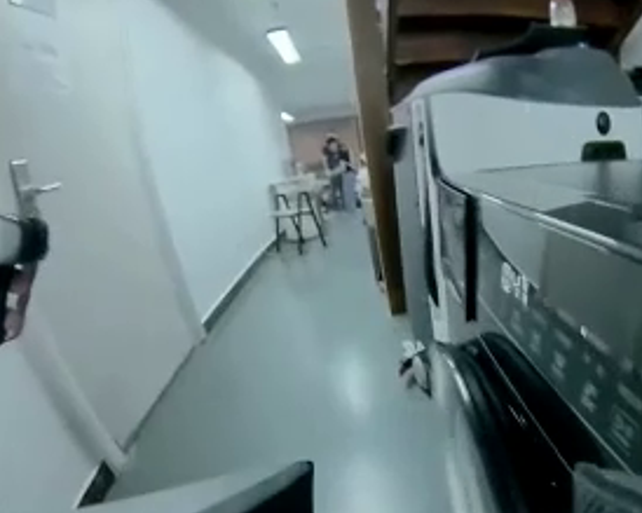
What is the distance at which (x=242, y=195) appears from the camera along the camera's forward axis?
3.483 m

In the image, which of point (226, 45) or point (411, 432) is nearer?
point (411, 432)

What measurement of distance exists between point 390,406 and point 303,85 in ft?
15.381

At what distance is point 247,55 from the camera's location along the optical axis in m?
3.985

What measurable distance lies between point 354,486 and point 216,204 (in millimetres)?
2400

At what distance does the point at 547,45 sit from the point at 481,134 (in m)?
0.278

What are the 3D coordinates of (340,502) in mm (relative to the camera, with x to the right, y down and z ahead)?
(16, 703, 900)

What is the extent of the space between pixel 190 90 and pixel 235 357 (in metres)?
1.949

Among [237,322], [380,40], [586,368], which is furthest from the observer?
[237,322]

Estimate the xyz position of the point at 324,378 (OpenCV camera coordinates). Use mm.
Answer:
(-1, 533, 1539)

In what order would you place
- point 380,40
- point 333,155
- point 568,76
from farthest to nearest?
point 333,155, point 380,40, point 568,76

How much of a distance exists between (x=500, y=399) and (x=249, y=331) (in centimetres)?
208.1

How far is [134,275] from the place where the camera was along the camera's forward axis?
67.53 inches

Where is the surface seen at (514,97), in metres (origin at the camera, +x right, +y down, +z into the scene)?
(0.349, -0.321, 0.586)

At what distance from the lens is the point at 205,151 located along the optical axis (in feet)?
9.149

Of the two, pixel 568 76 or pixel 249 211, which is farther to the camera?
pixel 249 211

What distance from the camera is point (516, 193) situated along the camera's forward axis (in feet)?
0.789

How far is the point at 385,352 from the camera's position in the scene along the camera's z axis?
161.2 centimetres

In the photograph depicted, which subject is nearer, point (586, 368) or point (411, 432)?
point (586, 368)

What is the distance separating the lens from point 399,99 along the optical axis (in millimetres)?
1717

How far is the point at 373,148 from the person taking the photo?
1.708 metres

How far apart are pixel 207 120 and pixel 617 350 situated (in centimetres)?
316.7

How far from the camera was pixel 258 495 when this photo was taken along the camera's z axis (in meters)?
0.068
